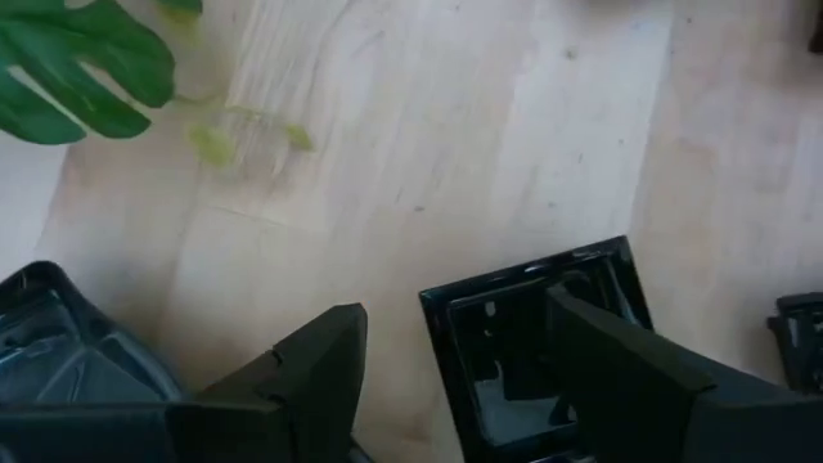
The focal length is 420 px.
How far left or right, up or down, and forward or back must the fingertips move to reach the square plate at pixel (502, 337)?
1.4 centimeters right; 1.1 centimeters down; 0.2 centimeters forward
